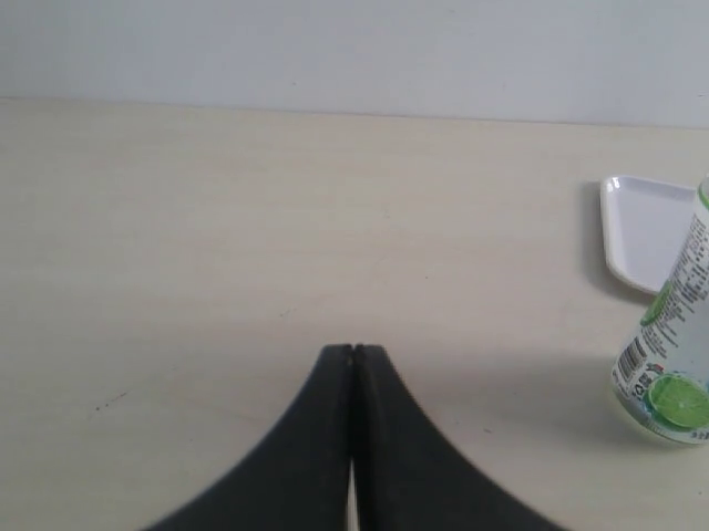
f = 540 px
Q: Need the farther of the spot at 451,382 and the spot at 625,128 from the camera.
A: spot at 625,128
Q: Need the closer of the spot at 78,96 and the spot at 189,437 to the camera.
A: spot at 189,437
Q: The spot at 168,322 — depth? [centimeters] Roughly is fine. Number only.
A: 37
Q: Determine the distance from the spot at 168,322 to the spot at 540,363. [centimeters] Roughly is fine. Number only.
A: 25
